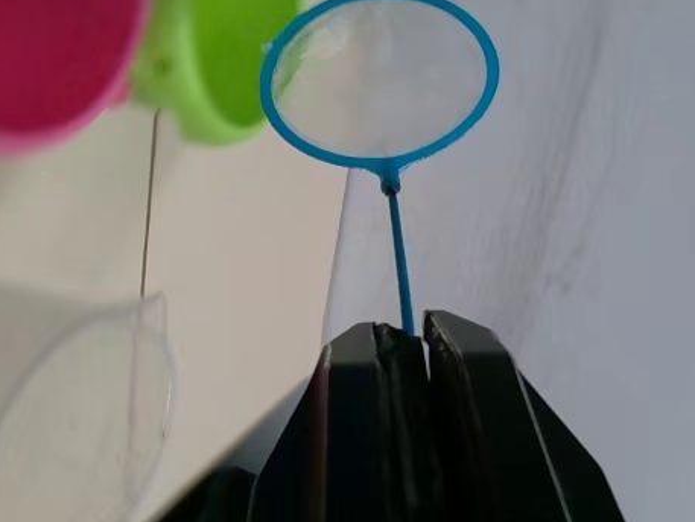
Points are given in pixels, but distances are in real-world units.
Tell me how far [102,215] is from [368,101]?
19.5 centimetres

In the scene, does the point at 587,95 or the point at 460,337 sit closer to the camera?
the point at 460,337

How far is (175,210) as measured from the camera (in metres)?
0.38

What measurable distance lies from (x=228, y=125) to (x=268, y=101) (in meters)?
0.09

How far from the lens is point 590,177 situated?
634 millimetres

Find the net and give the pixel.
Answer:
(380,79)

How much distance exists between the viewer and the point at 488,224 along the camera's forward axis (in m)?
0.68

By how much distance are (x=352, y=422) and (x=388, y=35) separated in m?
0.15

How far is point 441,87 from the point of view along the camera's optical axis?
179 mm

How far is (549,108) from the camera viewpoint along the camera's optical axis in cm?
63.4

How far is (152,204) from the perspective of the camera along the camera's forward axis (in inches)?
14.02

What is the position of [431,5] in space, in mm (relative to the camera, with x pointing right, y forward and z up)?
(27, 191, 82)

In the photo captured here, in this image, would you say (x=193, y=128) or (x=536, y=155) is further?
(x=536, y=155)

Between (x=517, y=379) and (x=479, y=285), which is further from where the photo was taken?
(x=479, y=285)

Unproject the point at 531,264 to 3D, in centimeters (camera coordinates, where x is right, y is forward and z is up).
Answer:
(21.0, 67.7, -0.4)

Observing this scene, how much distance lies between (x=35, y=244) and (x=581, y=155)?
542 millimetres

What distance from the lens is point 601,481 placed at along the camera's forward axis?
6.2 centimetres

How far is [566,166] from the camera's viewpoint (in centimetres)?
64.1
